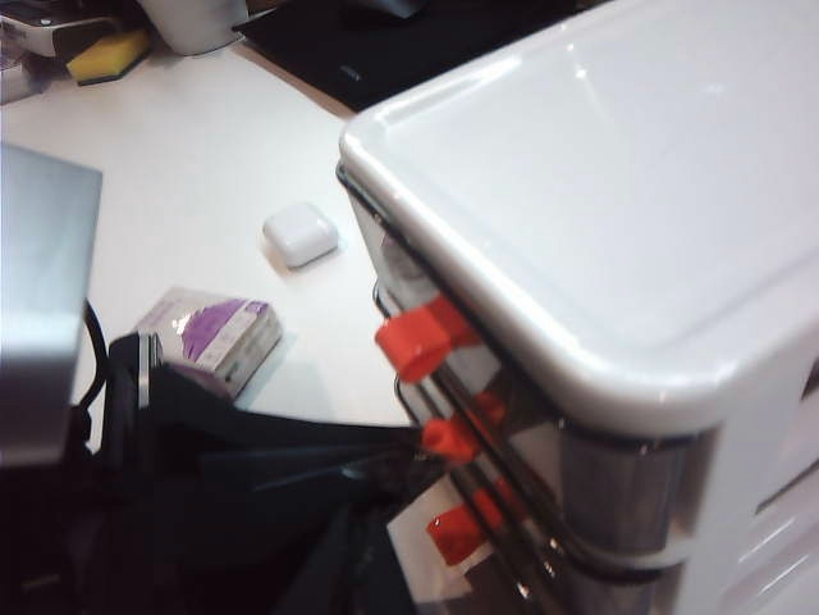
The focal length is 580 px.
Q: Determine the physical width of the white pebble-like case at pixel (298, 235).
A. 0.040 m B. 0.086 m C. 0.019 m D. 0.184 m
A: A
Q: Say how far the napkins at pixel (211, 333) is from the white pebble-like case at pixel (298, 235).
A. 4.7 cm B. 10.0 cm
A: B
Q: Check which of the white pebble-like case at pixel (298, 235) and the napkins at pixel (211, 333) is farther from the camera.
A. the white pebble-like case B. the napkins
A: A
